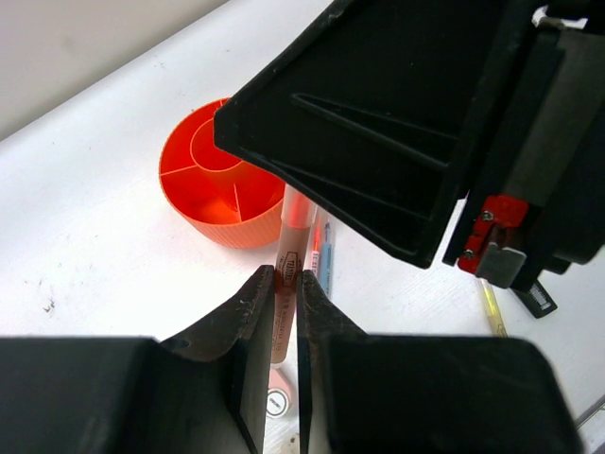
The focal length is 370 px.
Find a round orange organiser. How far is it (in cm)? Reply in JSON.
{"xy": [202, 198], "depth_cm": 41.6}
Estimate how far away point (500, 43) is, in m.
0.057
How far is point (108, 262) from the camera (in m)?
0.446
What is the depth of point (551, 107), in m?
0.058
